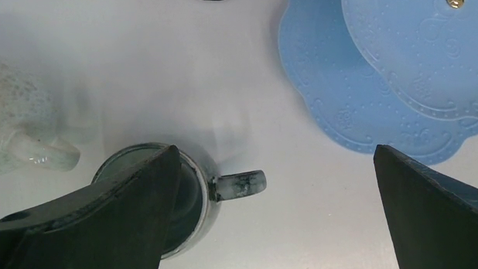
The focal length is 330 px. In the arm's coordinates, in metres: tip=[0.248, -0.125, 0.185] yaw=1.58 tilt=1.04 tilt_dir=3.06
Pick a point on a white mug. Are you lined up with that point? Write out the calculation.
White mug: at (5, 106)
Going straight down, the gripper lands at: (251, 160)
Offset right in the image: about -0.172 m
Offset up in the image: about 0.034 m
Image right, in the arm's axes = (cos(yaw), sin(yaw)) = (cos(1.58), sin(1.58)) = (-0.009, 1.000)
Image up, in the arm's axes = (-sin(yaw), cos(yaw)) = (-1.000, -0.009)
Move = offset right * image right + offset up * image up = -0.172 * (-0.009, 1.000) + 0.034 * (-1.000, -0.009) = (-0.032, -0.172) m
Target = tip + move = (0.248, -0.125) + (-0.032, -0.172) = (0.216, -0.297) m
Length of the move = sqrt((-0.032)^2 + (-0.172)^2) = 0.175 m
Lined up (within 0.02 m)? 0.175 >= 0.02, so no
